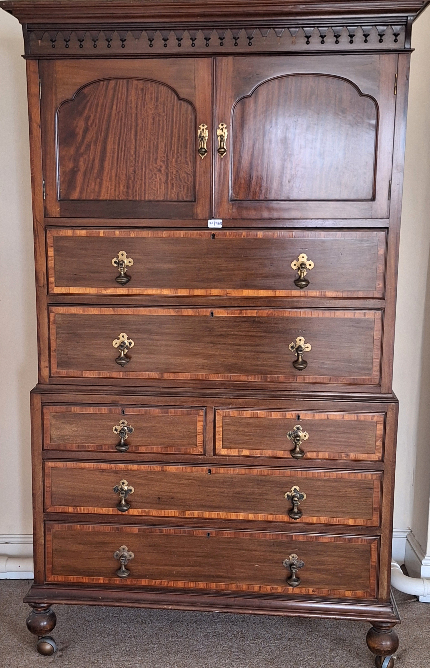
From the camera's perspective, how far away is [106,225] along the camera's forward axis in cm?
200

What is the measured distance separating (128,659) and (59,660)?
0.87ft

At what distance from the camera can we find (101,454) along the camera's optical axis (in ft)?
6.94

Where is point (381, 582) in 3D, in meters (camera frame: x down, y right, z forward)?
(0.89, 0.60, 2.06)

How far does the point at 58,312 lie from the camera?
6.74 feet

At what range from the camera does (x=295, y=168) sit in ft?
6.33

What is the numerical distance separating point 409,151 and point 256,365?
49.1 inches

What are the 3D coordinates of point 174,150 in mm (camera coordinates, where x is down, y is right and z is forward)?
(-627, -138, 1951)

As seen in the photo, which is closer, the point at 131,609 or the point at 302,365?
the point at 302,365

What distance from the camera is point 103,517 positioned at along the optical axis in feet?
7.03

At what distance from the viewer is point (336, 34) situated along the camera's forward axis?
1.84m

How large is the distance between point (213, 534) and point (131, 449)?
0.43m

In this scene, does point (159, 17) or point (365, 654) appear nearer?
point (159, 17)

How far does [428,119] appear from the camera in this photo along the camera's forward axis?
2.48m

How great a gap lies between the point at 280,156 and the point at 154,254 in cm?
54

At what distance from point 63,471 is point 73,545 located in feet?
0.94

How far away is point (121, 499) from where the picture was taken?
2108mm

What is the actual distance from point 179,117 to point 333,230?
0.65 m

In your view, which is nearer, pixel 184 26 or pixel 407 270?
pixel 184 26

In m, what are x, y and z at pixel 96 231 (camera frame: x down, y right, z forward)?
(-0.36, -0.41, 2.01)

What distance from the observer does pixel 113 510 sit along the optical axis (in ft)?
7.00
